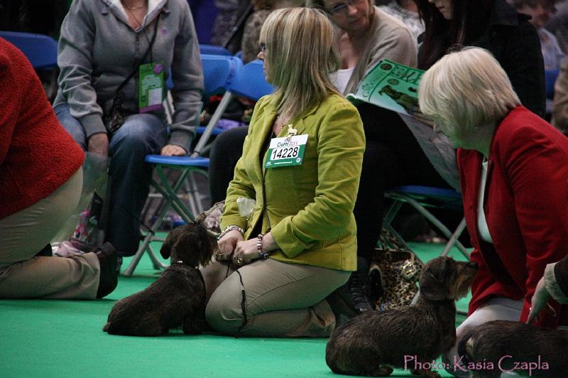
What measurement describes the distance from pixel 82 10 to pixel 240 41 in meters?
6.85

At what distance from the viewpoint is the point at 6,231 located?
26.0 feet

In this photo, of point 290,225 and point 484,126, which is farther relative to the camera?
point 290,225

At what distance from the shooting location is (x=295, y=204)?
22.8ft

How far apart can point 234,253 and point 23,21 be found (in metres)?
9.51

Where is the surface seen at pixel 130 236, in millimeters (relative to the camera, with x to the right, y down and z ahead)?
(-914, 286, 10187)

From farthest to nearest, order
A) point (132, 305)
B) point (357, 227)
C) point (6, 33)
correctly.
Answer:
point (6, 33), point (357, 227), point (132, 305)

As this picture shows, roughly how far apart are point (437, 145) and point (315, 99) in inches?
51.9

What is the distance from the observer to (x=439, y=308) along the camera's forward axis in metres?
5.43

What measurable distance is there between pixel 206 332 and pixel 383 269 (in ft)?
4.63

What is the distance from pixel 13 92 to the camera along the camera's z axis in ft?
24.5

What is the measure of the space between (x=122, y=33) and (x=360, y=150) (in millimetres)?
4012

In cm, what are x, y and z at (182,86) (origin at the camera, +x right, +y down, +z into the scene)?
(-67, -68, 1125)

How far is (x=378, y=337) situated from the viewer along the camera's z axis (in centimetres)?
546

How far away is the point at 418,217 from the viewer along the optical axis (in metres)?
15.4

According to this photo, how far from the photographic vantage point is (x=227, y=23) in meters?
17.9

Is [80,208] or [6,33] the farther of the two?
[6,33]

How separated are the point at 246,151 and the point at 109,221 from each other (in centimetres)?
292

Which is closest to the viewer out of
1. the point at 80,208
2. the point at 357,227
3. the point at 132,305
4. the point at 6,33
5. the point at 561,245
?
the point at 561,245

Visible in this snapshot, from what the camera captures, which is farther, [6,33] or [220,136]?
[6,33]

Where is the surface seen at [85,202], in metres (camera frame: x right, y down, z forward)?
(-1.17, 0.08, 10.04)

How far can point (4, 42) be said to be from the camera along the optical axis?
299 inches

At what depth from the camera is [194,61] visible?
1125 centimetres
